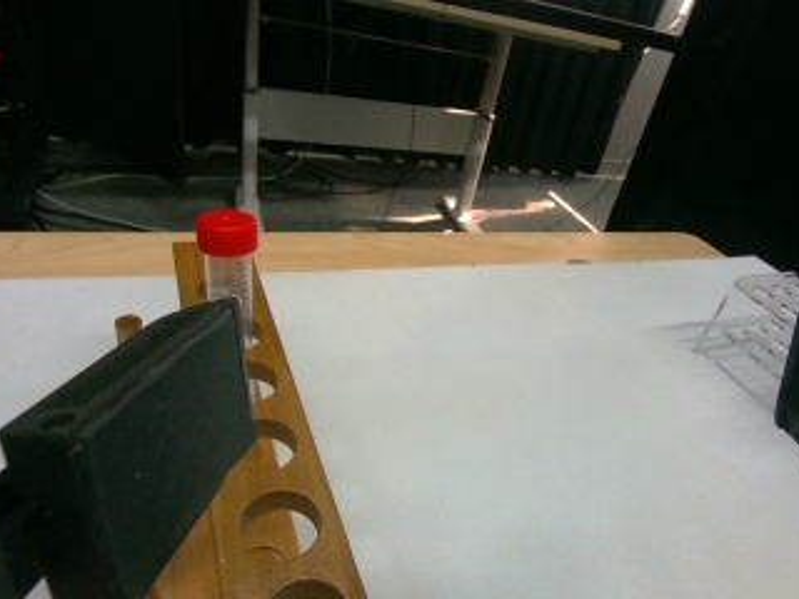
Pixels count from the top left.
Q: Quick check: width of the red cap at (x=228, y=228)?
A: 0.8 inches
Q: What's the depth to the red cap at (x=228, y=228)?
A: 7.5 inches
